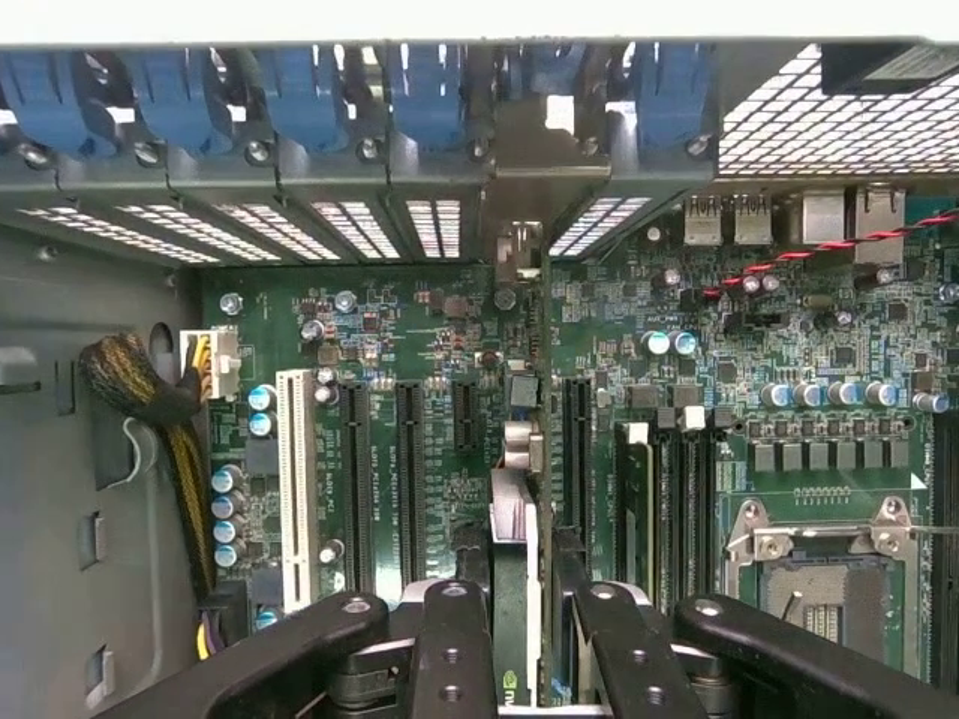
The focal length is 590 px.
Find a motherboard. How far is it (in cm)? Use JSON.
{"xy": [740, 433], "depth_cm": 22.1}
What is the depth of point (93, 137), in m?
0.10
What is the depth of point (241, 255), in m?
0.19
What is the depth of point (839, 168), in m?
0.17
